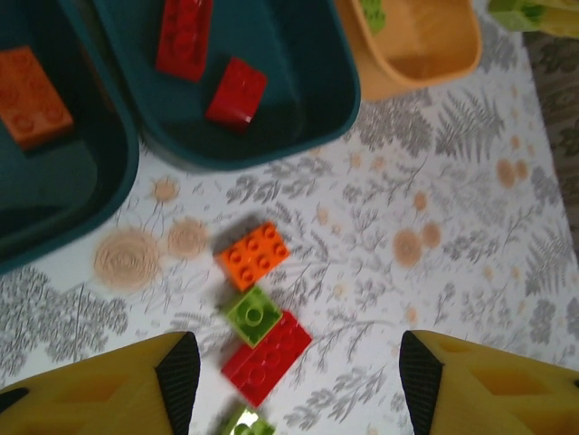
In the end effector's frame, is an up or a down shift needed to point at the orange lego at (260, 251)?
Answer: down
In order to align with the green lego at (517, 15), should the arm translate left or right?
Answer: right
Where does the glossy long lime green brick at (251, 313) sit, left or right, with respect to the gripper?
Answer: left
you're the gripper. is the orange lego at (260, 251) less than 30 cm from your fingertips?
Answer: yes
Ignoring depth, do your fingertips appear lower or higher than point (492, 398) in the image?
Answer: higher
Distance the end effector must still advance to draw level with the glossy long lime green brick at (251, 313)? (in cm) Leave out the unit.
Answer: 13.0
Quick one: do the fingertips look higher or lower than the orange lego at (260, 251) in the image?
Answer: lower
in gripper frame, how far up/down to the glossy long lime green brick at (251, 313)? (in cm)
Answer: down 10.2
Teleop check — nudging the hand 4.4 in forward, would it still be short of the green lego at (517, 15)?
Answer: yes
